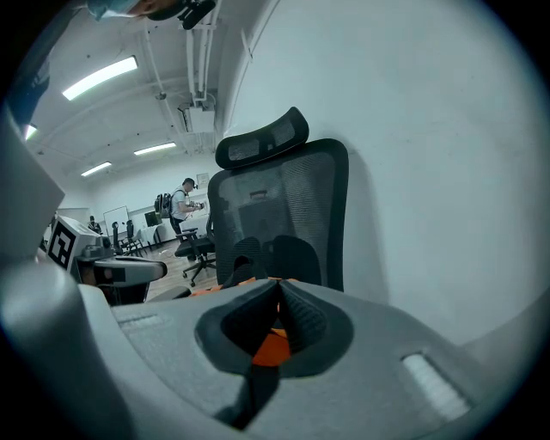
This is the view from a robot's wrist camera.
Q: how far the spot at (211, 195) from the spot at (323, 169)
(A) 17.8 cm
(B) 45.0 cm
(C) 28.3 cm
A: (B)
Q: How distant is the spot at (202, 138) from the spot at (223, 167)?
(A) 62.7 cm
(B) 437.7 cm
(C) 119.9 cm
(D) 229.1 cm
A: (B)
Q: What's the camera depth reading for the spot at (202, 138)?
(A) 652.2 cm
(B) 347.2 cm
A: (B)
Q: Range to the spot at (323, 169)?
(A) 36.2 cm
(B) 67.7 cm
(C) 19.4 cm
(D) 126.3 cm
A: (A)
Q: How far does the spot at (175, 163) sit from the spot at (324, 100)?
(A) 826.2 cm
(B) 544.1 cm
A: (B)
